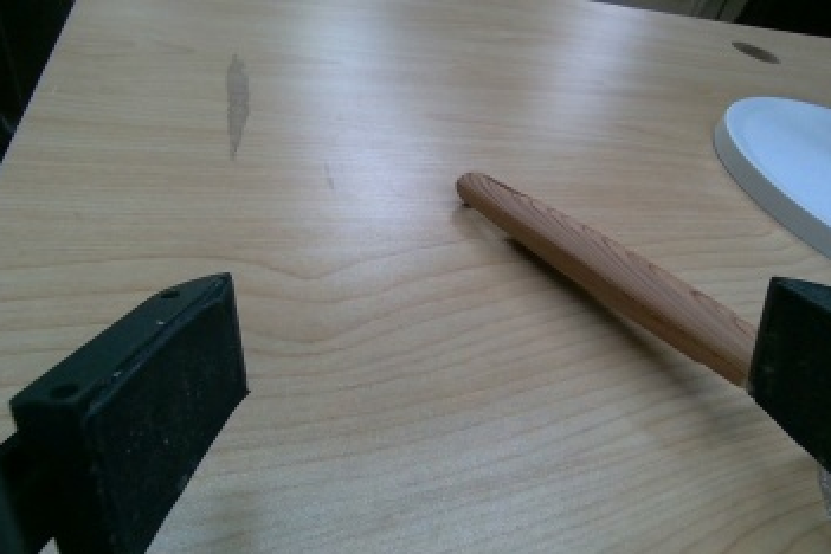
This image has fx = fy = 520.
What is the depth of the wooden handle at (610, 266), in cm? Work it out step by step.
Actual size ≈ 1.8 cm
Endpoints: (593, 295), (623, 247)
Apparent size = sqrt((623 - 593)^2 + (295 - 247)^2) = 57 px
Distance from the camera = focal length * actual size / apparent size = 520 * 1.8 / 57 = 16.4 cm
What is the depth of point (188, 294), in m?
0.08
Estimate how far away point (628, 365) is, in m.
0.16
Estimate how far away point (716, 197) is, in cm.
25.8
